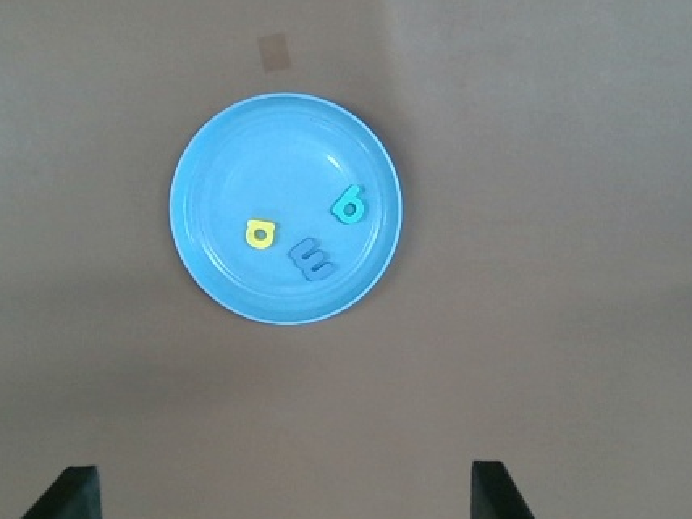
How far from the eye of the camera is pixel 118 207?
0.549 m

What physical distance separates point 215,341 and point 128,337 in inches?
3.15

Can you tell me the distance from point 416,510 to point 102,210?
1.326ft

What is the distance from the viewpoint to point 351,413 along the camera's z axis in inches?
23.16

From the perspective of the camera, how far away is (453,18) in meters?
0.530

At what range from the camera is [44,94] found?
1.739 feet

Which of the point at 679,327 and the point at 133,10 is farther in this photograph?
the point at 679,327

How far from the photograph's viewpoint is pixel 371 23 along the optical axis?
52.9 cm

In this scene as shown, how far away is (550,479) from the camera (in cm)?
60.6

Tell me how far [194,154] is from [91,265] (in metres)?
0.143

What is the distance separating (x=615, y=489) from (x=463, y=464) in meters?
0.149

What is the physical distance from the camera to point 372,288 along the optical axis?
56.9 centimetres

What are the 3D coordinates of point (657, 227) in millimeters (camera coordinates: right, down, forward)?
(279, -29, 567)

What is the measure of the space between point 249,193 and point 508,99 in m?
0.240

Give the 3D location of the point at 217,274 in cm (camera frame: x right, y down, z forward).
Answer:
(-11.3, 1.3, 55.0)

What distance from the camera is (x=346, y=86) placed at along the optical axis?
53.7 centimetres

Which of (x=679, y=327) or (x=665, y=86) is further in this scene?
(x=679, y=327)

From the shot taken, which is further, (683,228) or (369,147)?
(683,228)

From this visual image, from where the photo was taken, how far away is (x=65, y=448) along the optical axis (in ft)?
1.922

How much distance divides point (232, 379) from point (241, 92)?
258 mm

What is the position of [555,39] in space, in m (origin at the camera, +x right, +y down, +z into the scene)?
(0.180, -0.189, 0.536)
